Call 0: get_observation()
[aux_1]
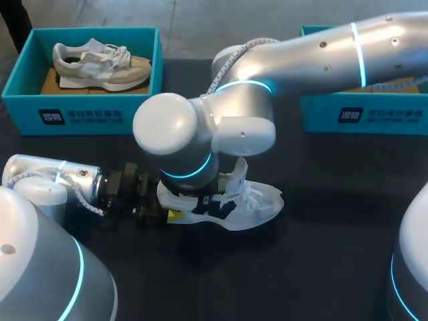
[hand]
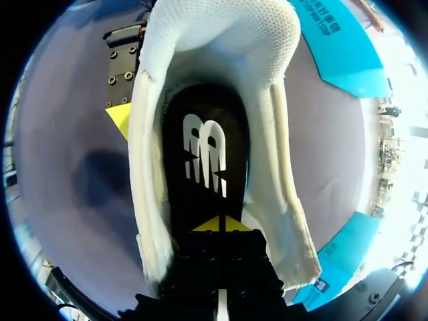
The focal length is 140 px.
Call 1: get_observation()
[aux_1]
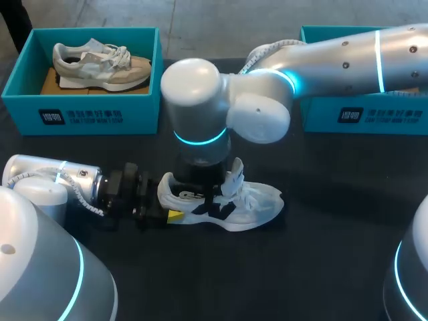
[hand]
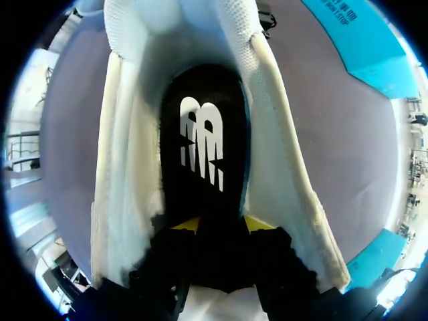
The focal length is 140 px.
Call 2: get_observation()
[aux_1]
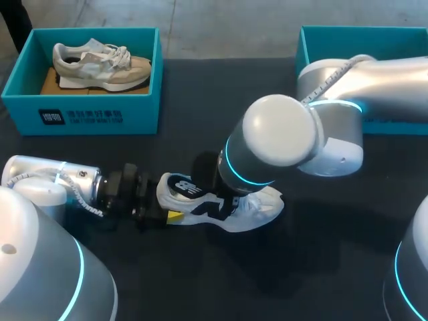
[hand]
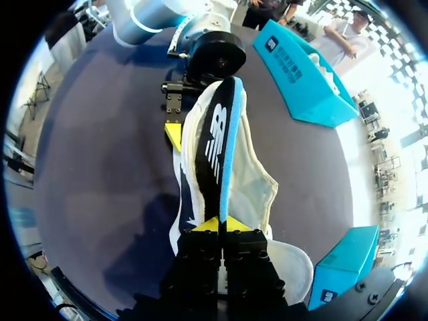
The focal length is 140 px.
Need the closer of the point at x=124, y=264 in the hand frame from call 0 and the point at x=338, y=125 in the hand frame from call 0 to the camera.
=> the point at x=124, y=264 in the hand frame from call 0
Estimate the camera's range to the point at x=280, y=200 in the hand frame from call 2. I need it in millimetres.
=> ~247 mm
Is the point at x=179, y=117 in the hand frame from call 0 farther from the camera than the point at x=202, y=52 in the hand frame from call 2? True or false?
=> false
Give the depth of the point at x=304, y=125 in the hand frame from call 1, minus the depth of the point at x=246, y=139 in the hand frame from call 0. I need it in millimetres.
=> 29 mm
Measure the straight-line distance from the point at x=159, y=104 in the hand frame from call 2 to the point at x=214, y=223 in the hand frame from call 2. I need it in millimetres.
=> ~213 mm
